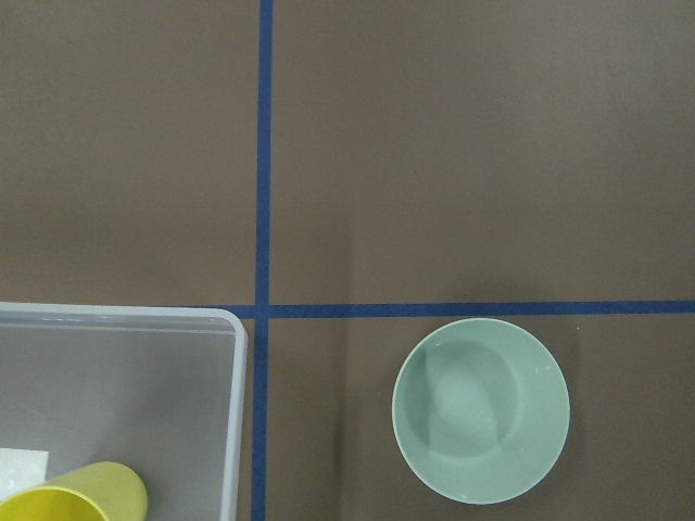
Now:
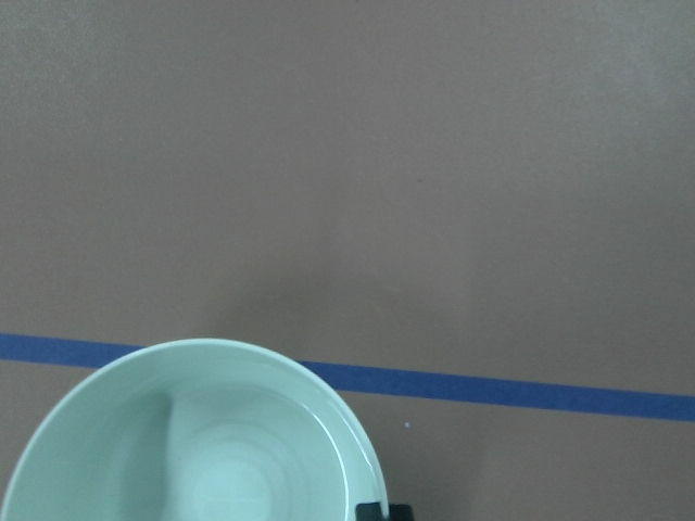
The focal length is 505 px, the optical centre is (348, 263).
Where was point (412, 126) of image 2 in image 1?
[556, 174]
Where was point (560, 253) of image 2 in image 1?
[638, 234]
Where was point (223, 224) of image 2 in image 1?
[467, 236]
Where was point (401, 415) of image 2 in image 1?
[570, 325]
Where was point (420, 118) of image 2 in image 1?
[560, 170]
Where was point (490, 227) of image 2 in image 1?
[602, 224]
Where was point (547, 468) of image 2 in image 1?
[644, 344]
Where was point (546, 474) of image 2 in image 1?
[644, 348]
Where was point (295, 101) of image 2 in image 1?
[495, 166]
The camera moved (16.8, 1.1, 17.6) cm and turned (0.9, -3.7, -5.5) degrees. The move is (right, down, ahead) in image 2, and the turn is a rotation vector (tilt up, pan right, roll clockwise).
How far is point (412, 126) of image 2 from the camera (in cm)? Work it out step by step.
In image 1: (556, 174)
Lens distortion: small
Corrected for the turn = (556, 174) rotated by (-0.9, 3.7, 5.5) degrees = (602, 202)
Parallax in x = 602 - 412 = 190 px
Pixels from centre = 602 - 348 = 254 px
Depth = (focal length · move right - pixels from centre · move ahead) / parallax = (505 · 16.8 - 254 · 17.6) / 190 = (8484 - 4470.4) / 190 = 4013.6 / 190 = 21.1 cm
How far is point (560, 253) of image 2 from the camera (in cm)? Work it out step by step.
In image 1: (638, 234)
Lens distortion: small
Corrected for the turn = (638, 234) rotated by (-0.9, 3.7, 5.5) degrees = (684, 272)
Parallax in x = 684 - 560 = 124 px
Pixels from centre = 684 - 348 = 336 px
Depth = (focal length · move right - pixels from centre · move ahead) / parallax = (505 · 16.8 - 336 · 17.6) / 124 = (8484 - 5913.6) / 124 = 2570.4 / 124 = 20.7 cm
